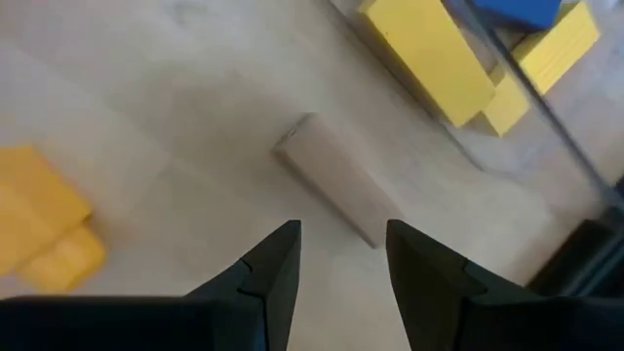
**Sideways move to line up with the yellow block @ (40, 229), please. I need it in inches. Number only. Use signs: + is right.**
-4.5

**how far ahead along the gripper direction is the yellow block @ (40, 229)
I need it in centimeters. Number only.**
0.8

